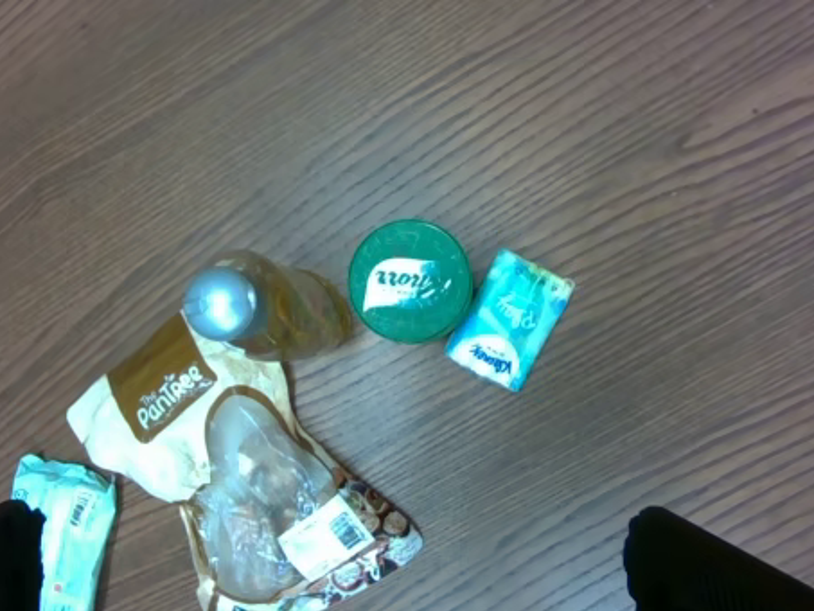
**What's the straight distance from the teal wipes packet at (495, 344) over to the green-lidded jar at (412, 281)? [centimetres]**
approximately 8.5 centimetres

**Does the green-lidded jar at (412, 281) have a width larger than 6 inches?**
no

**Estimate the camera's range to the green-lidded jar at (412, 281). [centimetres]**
approximately 29.9 centimetres

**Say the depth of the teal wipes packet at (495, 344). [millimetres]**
approximately 352 millimetres

